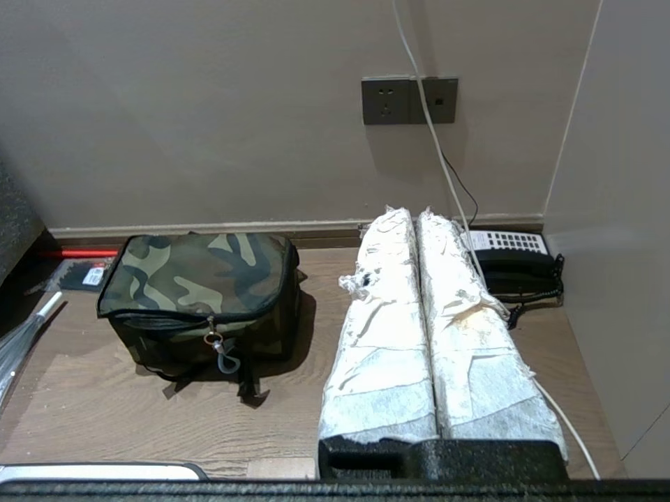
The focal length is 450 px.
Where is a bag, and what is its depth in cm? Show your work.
Position in the image: (195, 279)
Edge pixels: (104, 274), (299, 328)
Span in pixels = sqrt((299 - 104)^2 + (328 - 274)^2) = 202 px
True span: about 35.7 cm
Depth = focal length * true span / span in pixels = 450 * 35.7 / 202 = 79.5 cm
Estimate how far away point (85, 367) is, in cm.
87.0
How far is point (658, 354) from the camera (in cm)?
60.4
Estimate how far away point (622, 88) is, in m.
0.674
